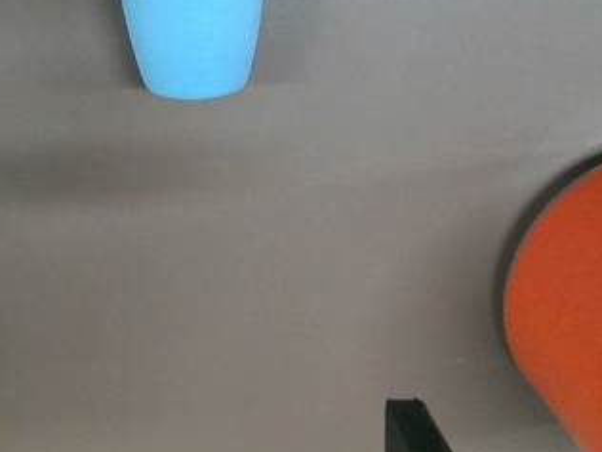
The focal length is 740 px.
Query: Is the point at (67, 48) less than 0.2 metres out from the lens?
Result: No
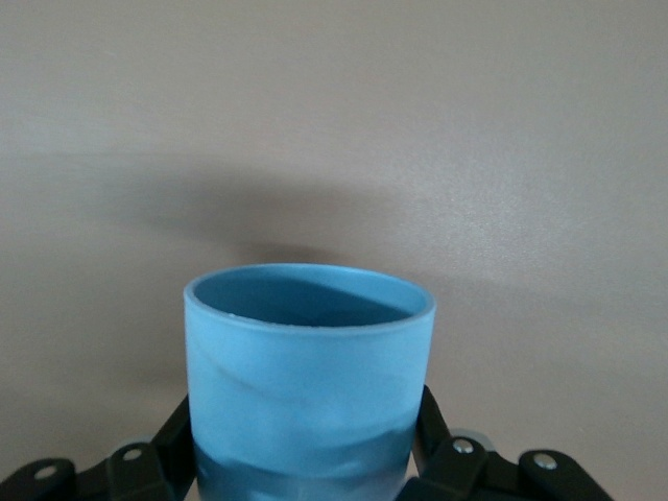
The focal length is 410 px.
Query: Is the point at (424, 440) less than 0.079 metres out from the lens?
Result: No
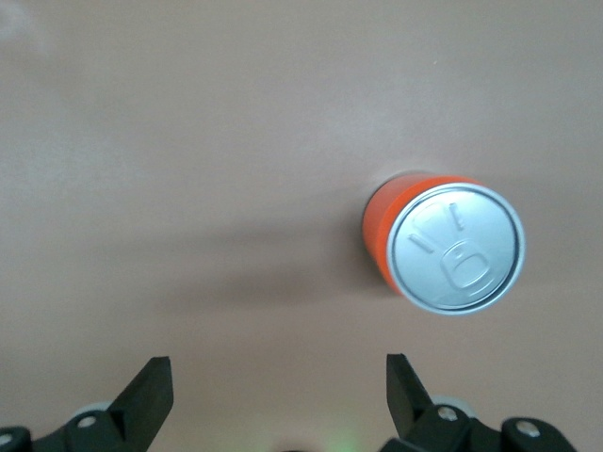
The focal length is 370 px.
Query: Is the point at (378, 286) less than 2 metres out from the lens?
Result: Yes
